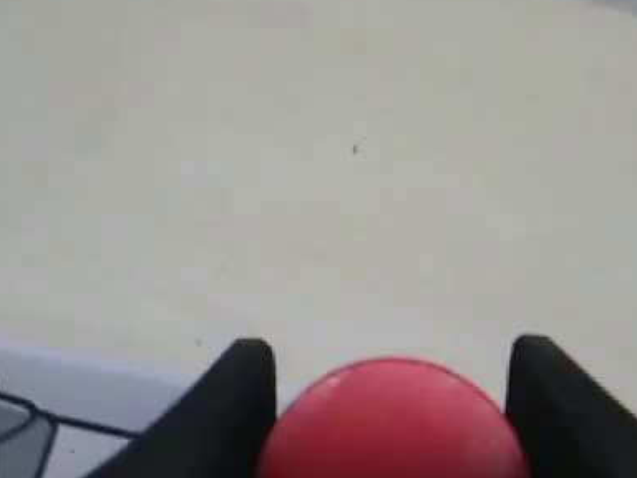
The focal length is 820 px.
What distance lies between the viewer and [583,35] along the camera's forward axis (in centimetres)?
30.1

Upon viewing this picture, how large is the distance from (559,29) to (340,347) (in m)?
0.149

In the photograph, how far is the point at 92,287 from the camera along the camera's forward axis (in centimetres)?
25.7

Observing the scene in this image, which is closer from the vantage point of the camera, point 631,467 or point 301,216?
point 631,467

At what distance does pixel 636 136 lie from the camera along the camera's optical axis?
286mm

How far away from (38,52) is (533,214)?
0.587 feet

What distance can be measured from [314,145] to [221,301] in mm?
63

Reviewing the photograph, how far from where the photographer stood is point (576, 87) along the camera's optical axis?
0.960 ft

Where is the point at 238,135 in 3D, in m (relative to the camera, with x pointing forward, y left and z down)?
(0.279, 0.027, -0.035)

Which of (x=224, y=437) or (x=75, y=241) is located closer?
(x=224, y=437)

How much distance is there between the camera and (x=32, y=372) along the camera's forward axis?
0.247 m

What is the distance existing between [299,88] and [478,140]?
0.215ft

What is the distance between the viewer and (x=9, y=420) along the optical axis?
0.241m

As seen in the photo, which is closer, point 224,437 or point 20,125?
point 224,437

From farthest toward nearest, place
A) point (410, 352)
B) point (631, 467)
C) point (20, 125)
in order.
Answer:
point (20, 125) → point (410, 352) → point (631, 467)

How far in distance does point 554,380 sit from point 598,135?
20.6 cm

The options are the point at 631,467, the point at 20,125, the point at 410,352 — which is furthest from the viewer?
the point at 20,125

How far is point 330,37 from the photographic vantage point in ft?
0.970

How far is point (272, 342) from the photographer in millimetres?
253

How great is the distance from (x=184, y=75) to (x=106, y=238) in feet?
0.212

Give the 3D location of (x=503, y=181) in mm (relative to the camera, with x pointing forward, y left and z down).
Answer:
(277, -63, -20)

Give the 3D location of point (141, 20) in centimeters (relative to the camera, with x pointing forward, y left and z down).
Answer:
(29.5, 6.3, -7.8)

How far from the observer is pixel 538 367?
10.4cm
